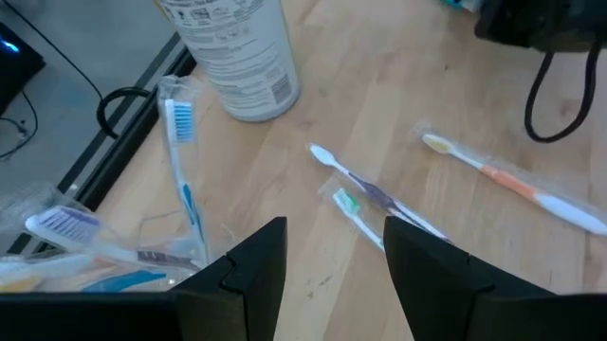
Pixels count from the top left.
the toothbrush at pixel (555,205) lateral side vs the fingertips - Right.
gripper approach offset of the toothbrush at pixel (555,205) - 16 cm.
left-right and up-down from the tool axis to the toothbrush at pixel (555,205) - Right 22 cm, down 7 cm.
